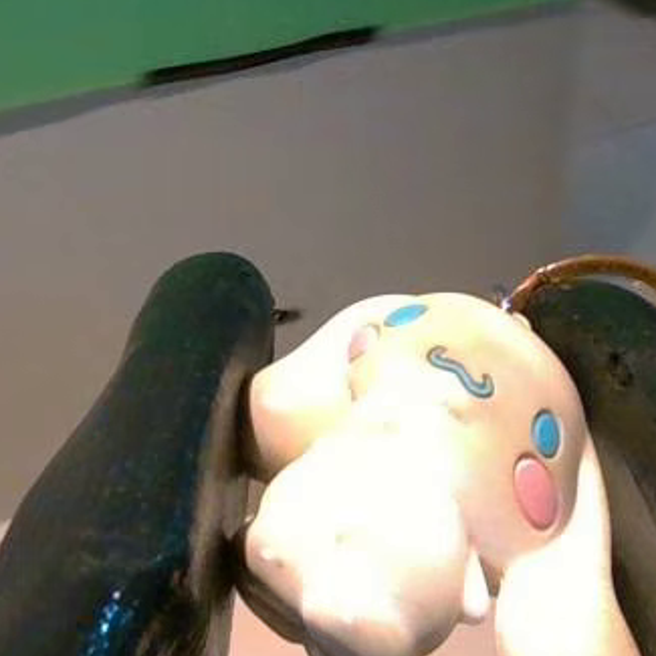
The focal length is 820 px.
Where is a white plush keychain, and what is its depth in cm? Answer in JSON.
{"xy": [426, 465], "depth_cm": 7.0}
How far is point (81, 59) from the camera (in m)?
0.60
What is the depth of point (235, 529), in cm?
7.2
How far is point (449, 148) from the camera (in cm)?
79.1
